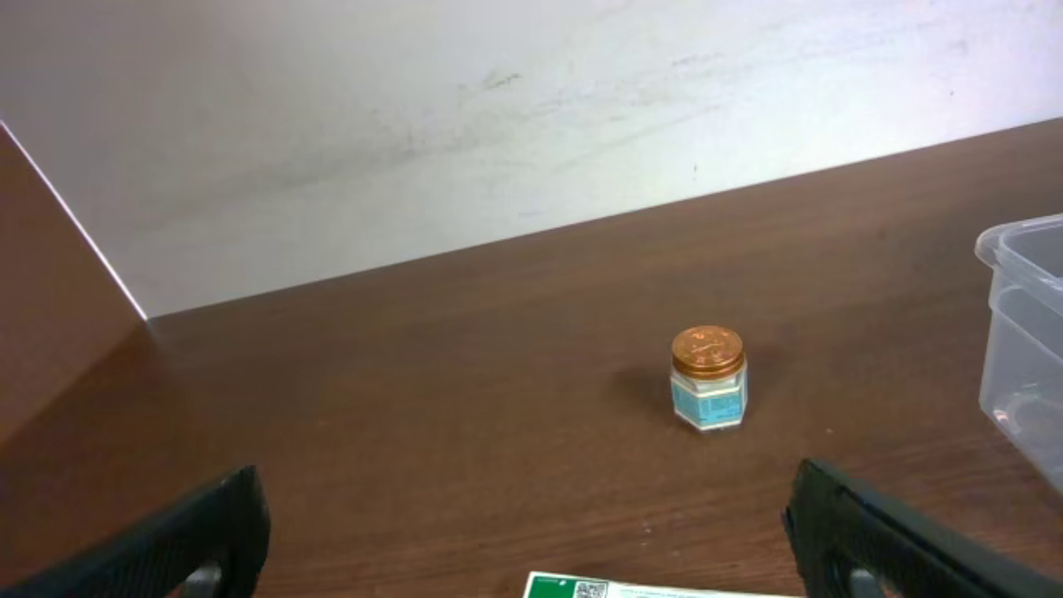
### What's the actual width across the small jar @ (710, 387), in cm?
4

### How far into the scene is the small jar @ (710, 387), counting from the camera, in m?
0.30

